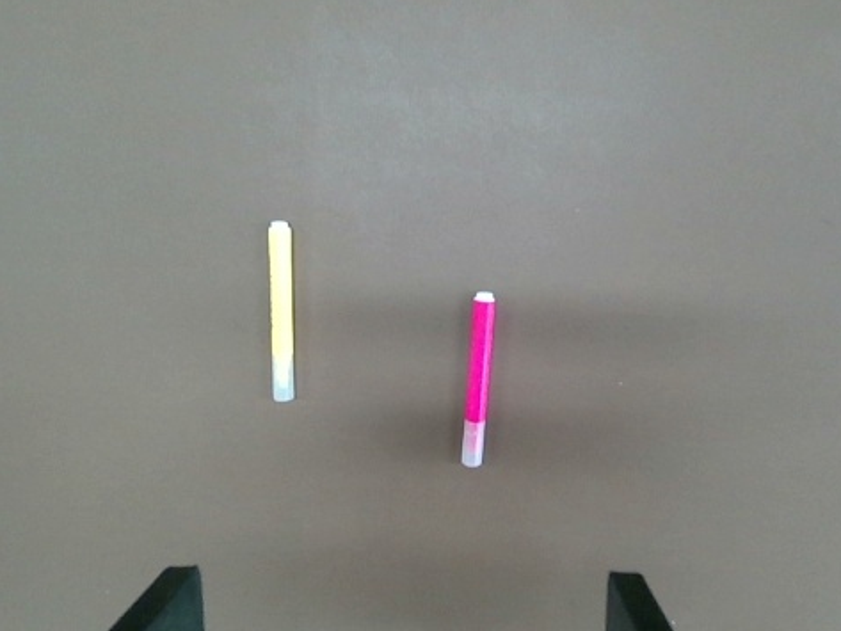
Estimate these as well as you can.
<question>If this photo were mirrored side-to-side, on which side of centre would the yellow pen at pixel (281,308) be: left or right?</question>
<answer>Right</answer>
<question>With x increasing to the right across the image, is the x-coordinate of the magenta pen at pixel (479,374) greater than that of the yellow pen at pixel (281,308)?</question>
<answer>Yes</answer>
